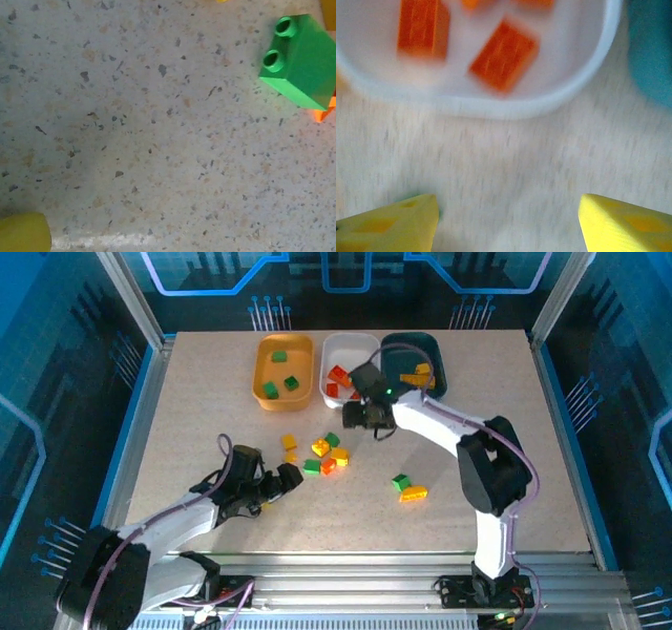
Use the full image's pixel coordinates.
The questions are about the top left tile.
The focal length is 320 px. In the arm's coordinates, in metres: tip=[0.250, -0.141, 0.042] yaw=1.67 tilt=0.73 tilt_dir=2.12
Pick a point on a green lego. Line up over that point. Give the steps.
Green lego: pixel (304, 61)
Spot straight below the gripper: (149, 194)
Error right in the image ≈ 0.069 m
Error up in the image ≈ 0.049 m
Image right, in the arm's axes = (cos(yaw), sin(yaw)) = (cos(1.67), sin(1.67)) = (-0.099, 0.995)
Image up, in the arm's axes = (-sin(yaw), cos(yaw)) = (-0.995, -0.099)
Move = error right × image right + error up × image up = 0.069 × (-0.099, 0.995) + 0.049 × (-0.995, -0.099) = (-0.056, 0.064) m
Target = tip + move = (0.250, -0.141) + (-0.056, 0.064) = (0.194, -0.077) m
Distance to move = √((-0.056)² + 0.064²) = 0.085 m
Lined up to begin with (within 0.02 m)? 0.085 ≥ 0.02, so no
